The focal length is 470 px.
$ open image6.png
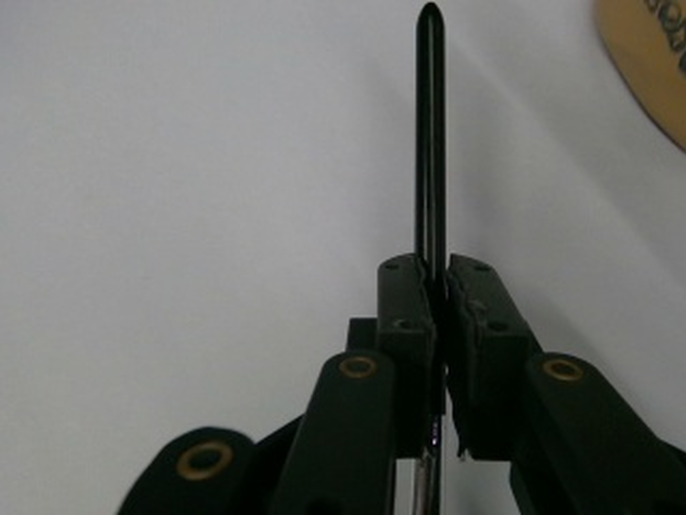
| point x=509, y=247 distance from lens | 5.0 inches |
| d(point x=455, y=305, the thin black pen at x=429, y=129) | 1.4 inches |
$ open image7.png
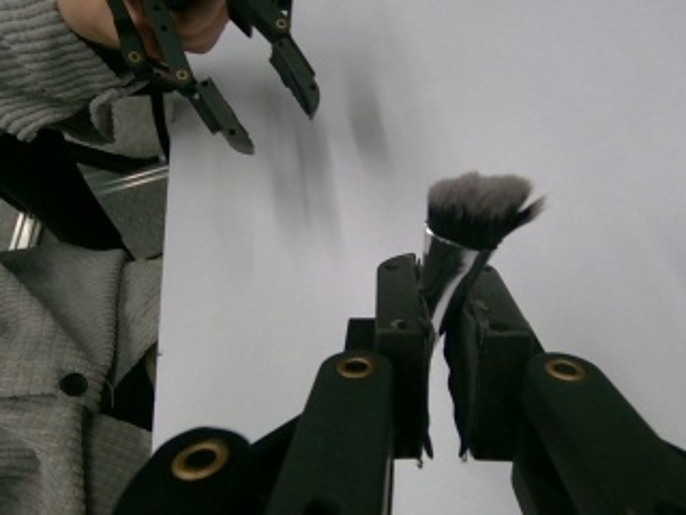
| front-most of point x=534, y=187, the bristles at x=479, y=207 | the bristles at x=479, y=207 |
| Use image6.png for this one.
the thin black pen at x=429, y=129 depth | 3.7 inches |
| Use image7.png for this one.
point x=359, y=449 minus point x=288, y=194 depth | -10.0 inches |
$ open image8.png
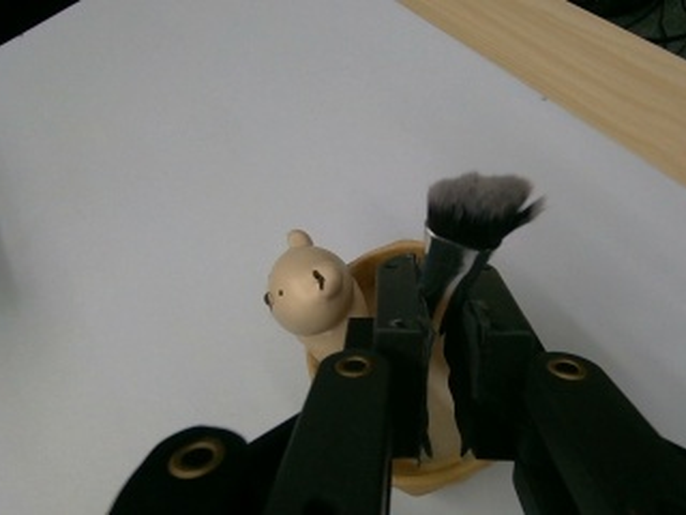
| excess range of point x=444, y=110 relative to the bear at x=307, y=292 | 5.9 inches |
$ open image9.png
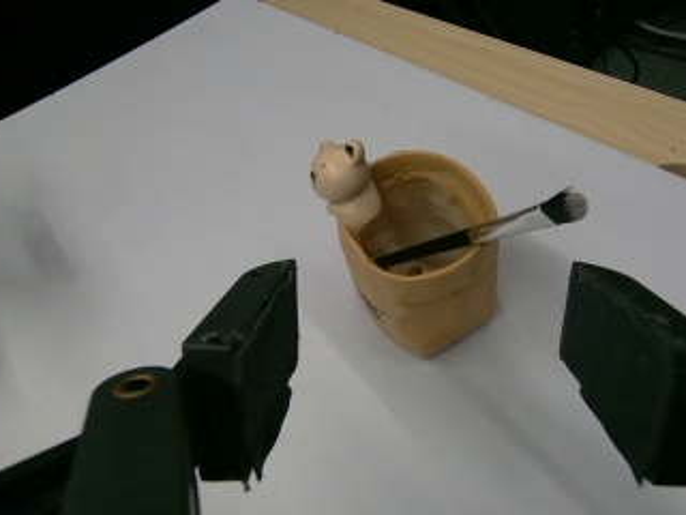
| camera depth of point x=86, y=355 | 11.9 inches |
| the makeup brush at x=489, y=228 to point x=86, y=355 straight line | 10.2 inches |
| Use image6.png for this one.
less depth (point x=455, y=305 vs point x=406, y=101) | point x=455, y=305 |
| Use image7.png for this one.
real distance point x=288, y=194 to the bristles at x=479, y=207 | 9.9 inches |
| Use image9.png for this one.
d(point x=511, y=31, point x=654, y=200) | 48.4 inches |
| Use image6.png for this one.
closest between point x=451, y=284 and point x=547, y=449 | point x=547, y=449 |
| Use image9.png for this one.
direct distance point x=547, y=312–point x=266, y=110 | 11.5 inches |
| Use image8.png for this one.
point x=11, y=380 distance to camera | 10.8 inches |
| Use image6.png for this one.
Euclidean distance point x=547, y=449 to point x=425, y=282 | 1.7 inches |
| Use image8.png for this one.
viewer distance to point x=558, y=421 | 2.3 inches |
